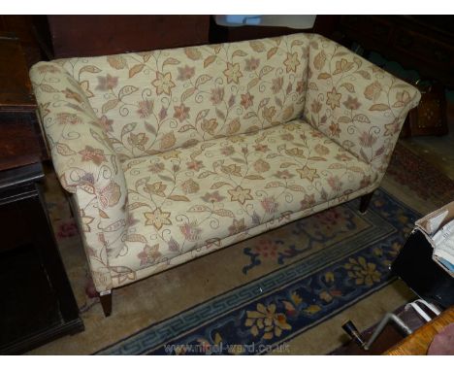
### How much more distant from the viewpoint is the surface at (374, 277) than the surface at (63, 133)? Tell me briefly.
0.75 metres behind.

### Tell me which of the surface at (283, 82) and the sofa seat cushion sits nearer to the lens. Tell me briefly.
The sofa seat cushion.

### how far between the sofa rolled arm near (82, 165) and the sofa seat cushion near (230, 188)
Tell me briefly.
~0.80 metres

